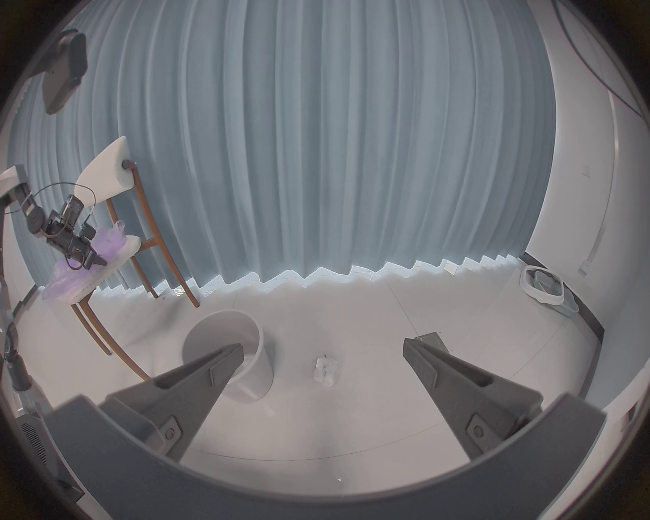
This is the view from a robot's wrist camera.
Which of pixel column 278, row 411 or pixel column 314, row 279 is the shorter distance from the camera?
Pixel column 278, row 411.

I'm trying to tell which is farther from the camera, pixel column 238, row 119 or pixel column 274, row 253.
Pixel column 274, row 253.

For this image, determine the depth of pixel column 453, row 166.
~668 mm.

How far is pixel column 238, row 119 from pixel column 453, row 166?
~941 mm.

